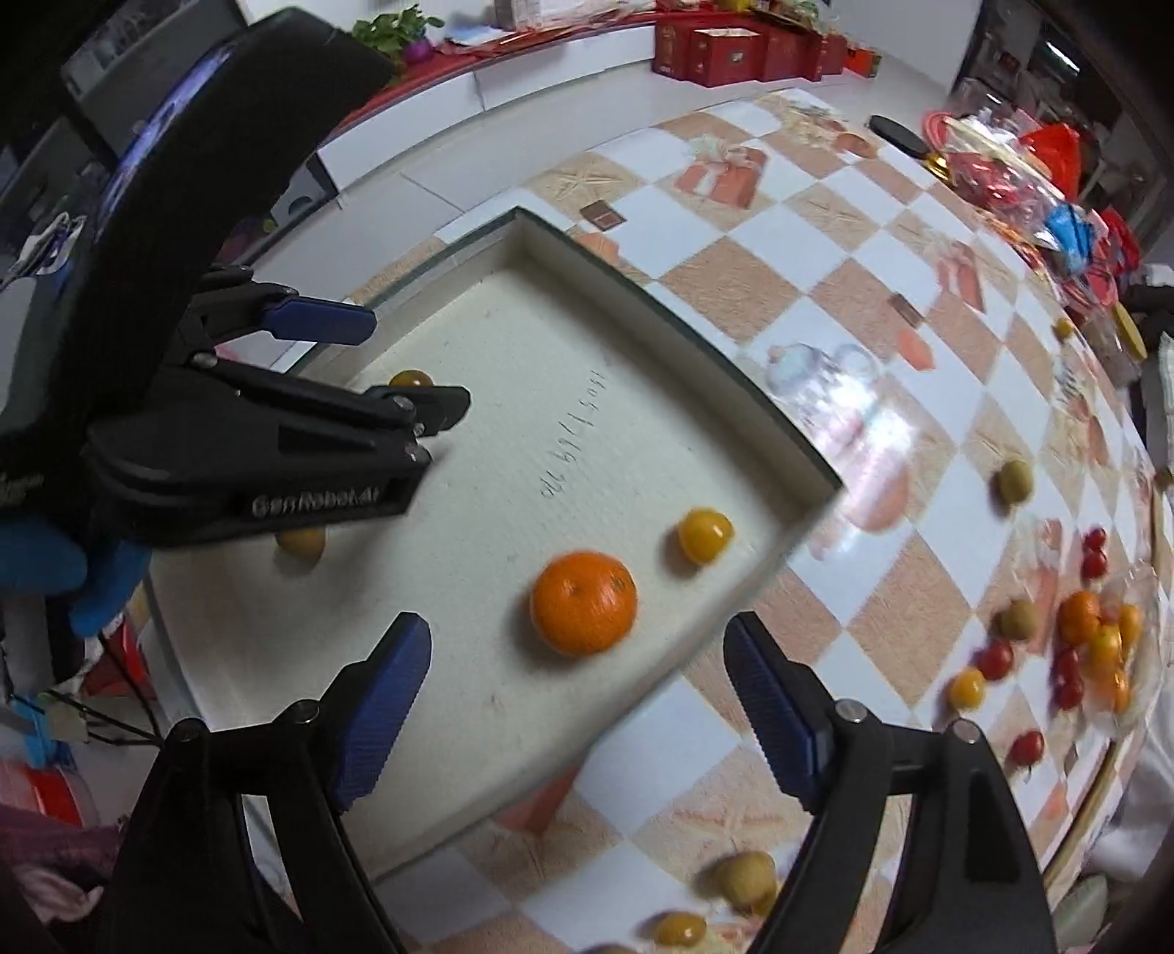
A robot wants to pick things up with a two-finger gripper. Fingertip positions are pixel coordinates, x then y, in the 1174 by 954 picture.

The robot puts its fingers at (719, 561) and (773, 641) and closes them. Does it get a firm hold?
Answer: No

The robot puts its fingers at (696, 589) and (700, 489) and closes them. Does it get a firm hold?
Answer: Yes

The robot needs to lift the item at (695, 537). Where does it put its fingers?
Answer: [[671, 497], [729, 578]]

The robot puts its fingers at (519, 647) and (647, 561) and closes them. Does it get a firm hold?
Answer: Yes

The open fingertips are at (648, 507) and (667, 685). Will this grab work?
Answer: No

